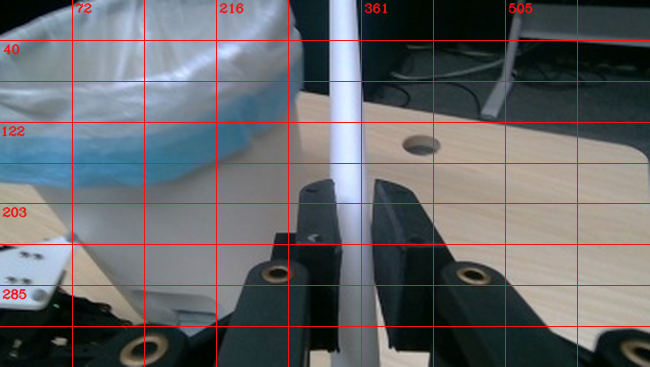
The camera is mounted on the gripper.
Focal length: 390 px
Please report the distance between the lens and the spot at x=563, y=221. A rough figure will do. Roughly 15in from the viewpoint.
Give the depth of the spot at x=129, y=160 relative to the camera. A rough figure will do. About 7in from the camera.
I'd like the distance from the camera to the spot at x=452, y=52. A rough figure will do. Approximately 91in.
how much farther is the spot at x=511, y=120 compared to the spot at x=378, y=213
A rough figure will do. Estimated 64in.
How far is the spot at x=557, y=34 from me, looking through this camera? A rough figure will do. Depth: 68in.
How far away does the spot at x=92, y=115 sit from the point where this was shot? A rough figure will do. Close to 7in.
